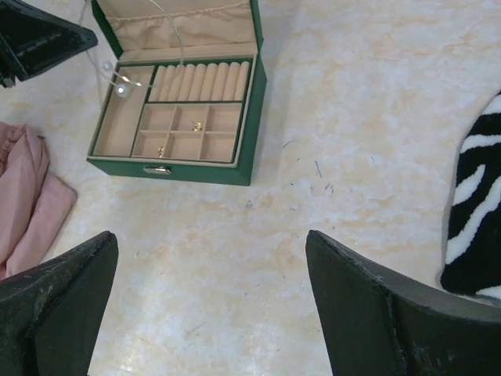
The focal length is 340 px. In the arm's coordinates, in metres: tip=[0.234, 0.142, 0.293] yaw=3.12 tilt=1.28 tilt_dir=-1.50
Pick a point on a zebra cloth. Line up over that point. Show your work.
Zebra cloth: pixel (497, 269)
Where the gripper would land: (285, 296)
Gap right in the picture: about 0.201 m
Gap up in the picture: about 0.012 m
Picture right, in the arm's axes = (cos(yaw), sin(yaw)) = (cos(3.12), sin(3.12)) = (-1.000, 0.022)
Picture up, in the arm's axes = (-sin(yaw), cos(yaw)) = (-0.022, -1.000)
Move = gap right * picture right + gap up * picture up = 0.201 * (-1.000, 0.022) + 0.012 * (-0.022, -1.000) = (-0.201, -0.008) m
Target = tip + move = (0.234, 0.142) + (-0.201, -0.008) = (0.033, 0.134) m
Distance to move = sqrt((-0.201)^2 + (-0.008)^2) = 0.201 m
Already lined up (within 0.02 m)? 0.201 >= 0.02, so no
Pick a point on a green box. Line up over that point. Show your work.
Green box: pixel (174, 133)
Where the gripper would land: (285, 296)
Gap right in the picture: about -0.125 m
Gap up in the picture: about 0.207 m
Picture right, in the arm's axes = (cos(yaw), sin(yaw)) = (cos(3.12), sin(3.12)) = (-1.000, 0.022)
Picture up, in the arm's axes = (-sin(yaw), cos(yaw)) = (-0.022, -1.000)
Move = gap right * picture right + gap up * picture up = -0.125 * (-1.000, 0.022) + 0.207 * (-0.022, -1.000) = (0.120, -0.210) m
Target = tip + move = (0.234, 0.142) + (0.120, -0.210) = (0.354, -0.068) m
Distance to move = sqrt(0.120^2 + (-0.210)^2) = 0.242 m
Already lined up (within 0.02 m)? 0.242 >= 0.02, so no
